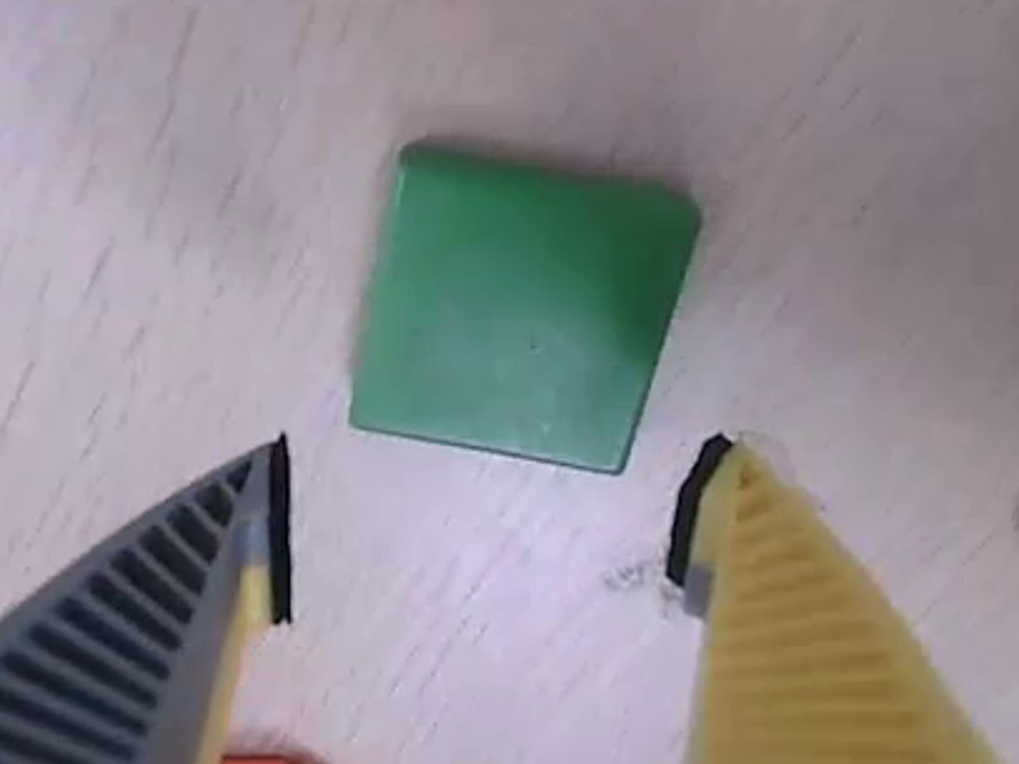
width of the green square in scene: 3.6 centimeters
